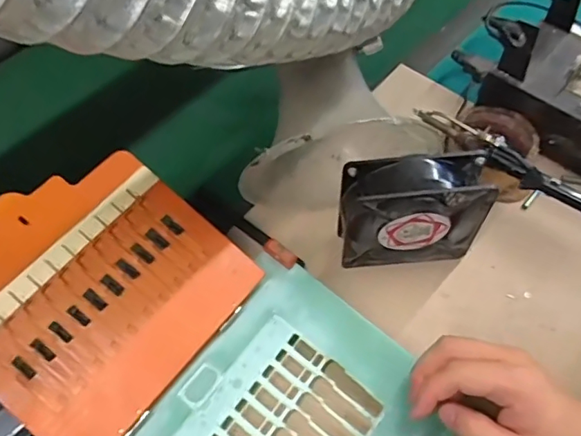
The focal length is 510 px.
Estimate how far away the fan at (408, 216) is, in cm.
45.8
